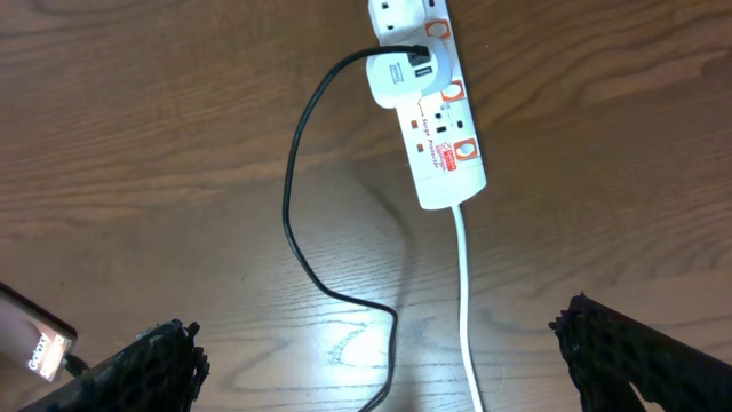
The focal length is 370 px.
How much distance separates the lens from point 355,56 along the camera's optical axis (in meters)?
0.30

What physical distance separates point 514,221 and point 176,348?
0.34 meters

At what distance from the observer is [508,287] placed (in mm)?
380

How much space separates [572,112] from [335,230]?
257 millimetres

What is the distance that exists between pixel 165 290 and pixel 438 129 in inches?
13.97

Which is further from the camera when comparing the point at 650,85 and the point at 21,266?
the point at 21,266

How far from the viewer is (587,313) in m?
0.08

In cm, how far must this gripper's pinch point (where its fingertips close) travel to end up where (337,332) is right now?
33.5

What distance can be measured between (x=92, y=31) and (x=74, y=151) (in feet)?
0.43

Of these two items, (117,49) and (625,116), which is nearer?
(625,116)

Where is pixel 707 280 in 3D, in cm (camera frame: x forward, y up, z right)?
(35.4, -7.4, 33.2)

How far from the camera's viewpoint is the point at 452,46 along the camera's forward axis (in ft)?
1.08

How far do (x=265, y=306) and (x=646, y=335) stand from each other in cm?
39.4

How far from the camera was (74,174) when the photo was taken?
420 mm

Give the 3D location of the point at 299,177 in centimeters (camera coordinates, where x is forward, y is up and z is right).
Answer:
(38.7, 2.7, -6.6)

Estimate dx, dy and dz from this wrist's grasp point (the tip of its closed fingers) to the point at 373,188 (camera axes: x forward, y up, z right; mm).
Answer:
(284, 51, 11)

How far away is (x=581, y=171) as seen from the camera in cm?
35.4

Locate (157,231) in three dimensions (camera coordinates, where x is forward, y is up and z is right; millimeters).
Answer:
(418, -31, -233)

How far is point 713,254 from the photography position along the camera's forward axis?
0.35m

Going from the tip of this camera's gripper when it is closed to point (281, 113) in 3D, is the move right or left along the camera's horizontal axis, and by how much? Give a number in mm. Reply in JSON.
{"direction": "left", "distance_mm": 82}

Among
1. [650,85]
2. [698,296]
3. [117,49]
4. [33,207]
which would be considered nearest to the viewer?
[650,85]

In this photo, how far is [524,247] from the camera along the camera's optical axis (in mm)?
371

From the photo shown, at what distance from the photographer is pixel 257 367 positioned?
1.416 feet

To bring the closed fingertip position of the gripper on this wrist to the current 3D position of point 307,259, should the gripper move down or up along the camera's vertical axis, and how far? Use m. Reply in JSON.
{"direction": "down", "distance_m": 0.025}

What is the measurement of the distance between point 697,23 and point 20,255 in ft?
2.47

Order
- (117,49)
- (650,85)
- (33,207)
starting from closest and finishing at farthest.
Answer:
(650,85) < (117,49) < (33,207)

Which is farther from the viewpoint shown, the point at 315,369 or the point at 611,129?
the point at 315,369
